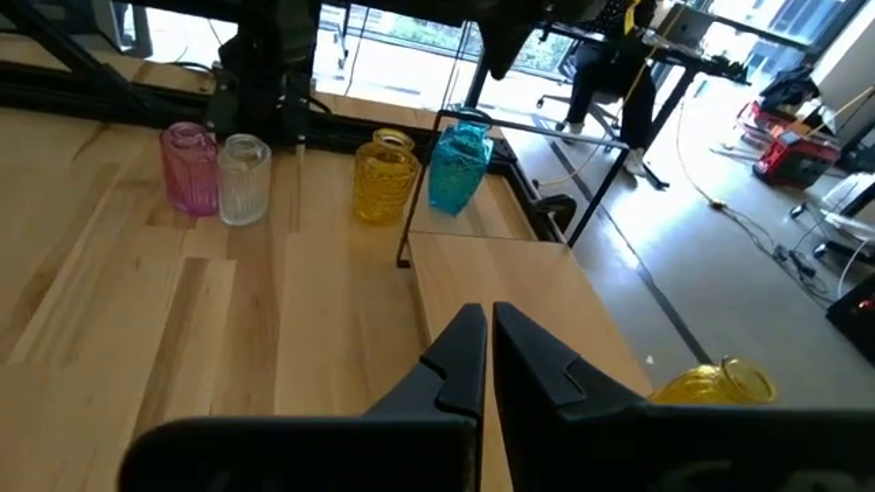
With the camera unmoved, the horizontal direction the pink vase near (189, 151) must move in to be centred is right.
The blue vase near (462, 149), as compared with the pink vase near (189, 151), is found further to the right in the image.
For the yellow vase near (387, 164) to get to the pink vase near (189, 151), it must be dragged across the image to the left.
